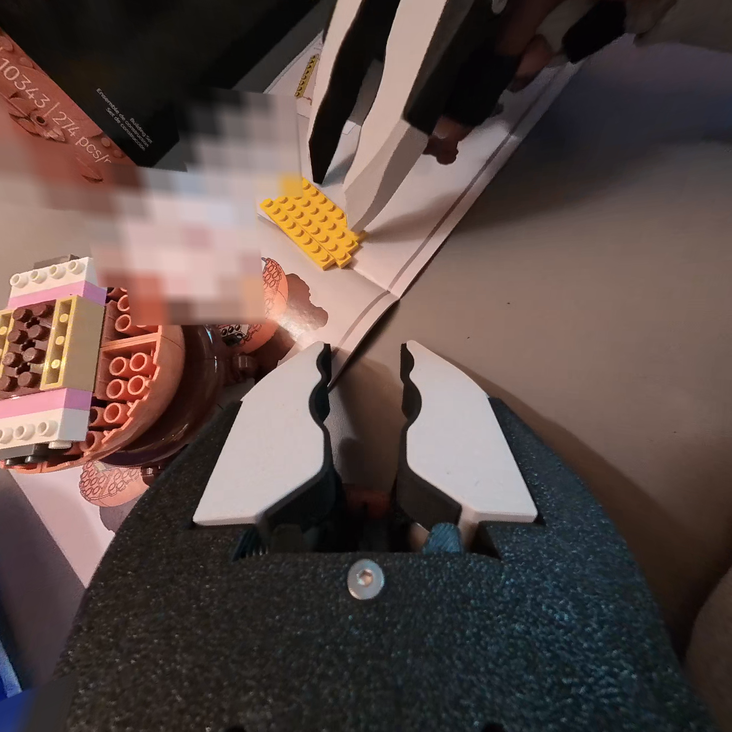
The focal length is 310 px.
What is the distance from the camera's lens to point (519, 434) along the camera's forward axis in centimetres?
8.0

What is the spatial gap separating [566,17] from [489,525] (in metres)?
0.199

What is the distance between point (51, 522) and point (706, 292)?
1.057 ft

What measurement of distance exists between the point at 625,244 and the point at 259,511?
0.609ft

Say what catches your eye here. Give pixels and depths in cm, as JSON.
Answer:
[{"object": "grey table", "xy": [574, 297], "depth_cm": 14.1}]

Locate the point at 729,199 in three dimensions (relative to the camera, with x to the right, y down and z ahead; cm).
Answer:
(16.7, -7.6, 14.1)

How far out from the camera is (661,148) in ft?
0.504

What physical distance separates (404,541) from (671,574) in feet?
0.306

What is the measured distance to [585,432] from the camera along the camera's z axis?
125mm

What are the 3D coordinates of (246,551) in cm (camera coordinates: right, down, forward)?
(-2.3, 3.6, 6.0)

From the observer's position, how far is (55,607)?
0.141 meters

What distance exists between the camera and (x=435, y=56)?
0.320 ft

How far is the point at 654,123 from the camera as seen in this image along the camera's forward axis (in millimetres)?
158

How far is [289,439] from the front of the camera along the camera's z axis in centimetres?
8.1

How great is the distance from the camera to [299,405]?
0.299 ft

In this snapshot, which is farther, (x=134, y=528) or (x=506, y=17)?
(x=506, y=17)

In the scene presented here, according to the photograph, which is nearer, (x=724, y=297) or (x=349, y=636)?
(x=349, y=636)
